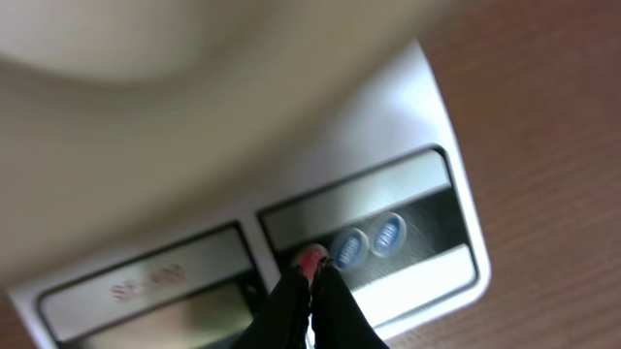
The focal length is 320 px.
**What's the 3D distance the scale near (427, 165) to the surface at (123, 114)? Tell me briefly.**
Roughly 9.9 centimetres in a straight line.

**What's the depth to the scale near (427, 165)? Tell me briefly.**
I'd estimate 10.9 centimetres.

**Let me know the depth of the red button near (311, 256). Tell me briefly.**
Estimated at 10.6 centimetres.

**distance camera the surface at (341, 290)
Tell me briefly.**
Around 7.5 centimetres.

